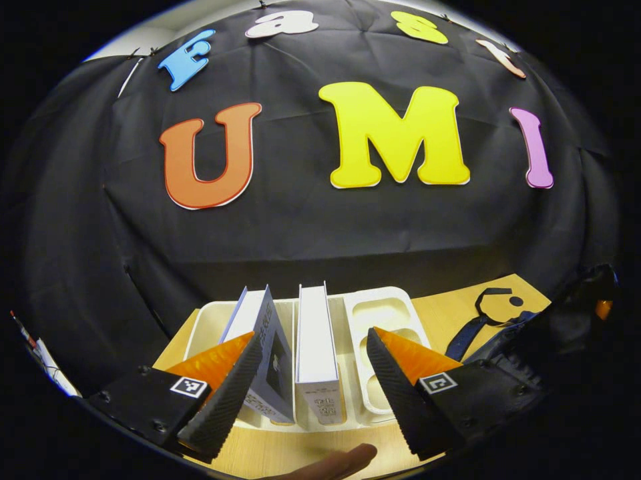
| extra camera distance the point at (186, 183) compared to the white bookshelf @ (390, 310) | 5.4 inches |
| lens-to-point at (139, 185) distance | 16.3 inches |
| the point at (231, 297) or the point at (230, 142) in front | the point at (230, 142) |
| the point at (186, 183) → the white bookshelf @ (390, 310) length | 20.8 inches |
